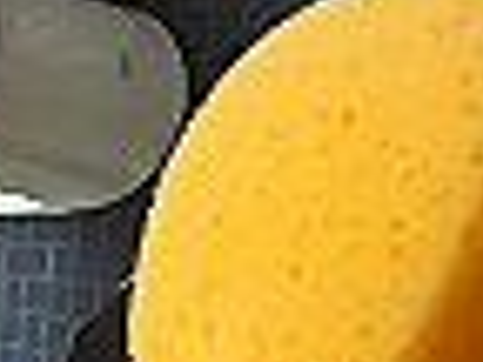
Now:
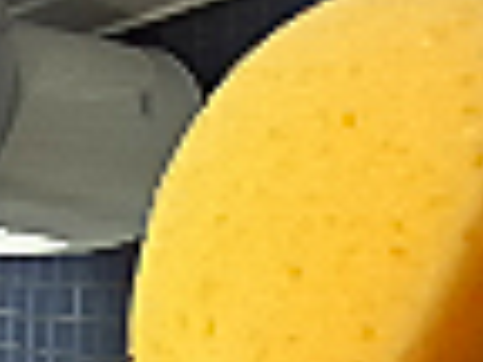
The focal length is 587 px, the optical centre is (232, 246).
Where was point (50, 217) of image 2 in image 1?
[27, 177]
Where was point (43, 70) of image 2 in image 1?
[22, 24]
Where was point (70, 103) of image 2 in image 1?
[49, 60]
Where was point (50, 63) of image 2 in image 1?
[29, 18]
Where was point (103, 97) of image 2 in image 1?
[83, 55]
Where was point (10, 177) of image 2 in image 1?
out of view
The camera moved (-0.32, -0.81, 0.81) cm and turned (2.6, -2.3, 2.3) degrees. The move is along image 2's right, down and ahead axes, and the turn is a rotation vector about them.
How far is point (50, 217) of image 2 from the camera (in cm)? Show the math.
In image 1: (27, 177)
Lens distortion: small
Corrected for the turn = (27, 177) rotated by (-2.6, 2.3, -2.3) degrees = (52, 212)
Disparity in y = 212 - 217 = -5 px, too small to triangulate
Depth ≈ 66.6 cm
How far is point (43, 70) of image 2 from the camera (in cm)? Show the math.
In image 1: (22, 24)
Lens distortion: small
Corrected for the turn = (22, 24) rotated by (-2.6, 2.3, -2.3) degrees = (43, 65)
Disparity in y = 65 - 70 = -5 px, too small to triangulate
Depth ≈ 59.5 cm
